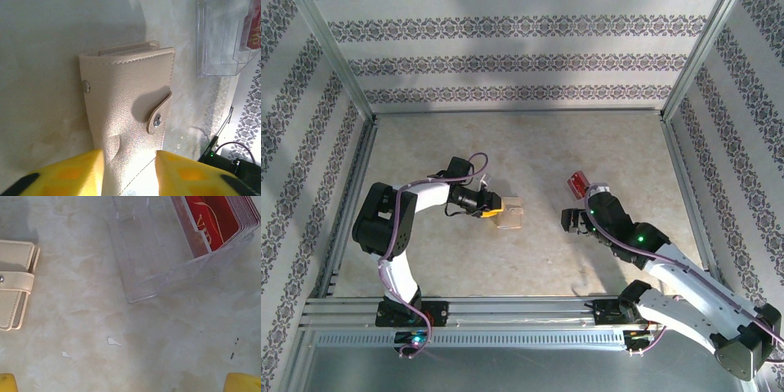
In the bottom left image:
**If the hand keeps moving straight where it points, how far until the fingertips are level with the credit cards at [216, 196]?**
around 0.147 m

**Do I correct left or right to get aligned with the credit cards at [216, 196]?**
right

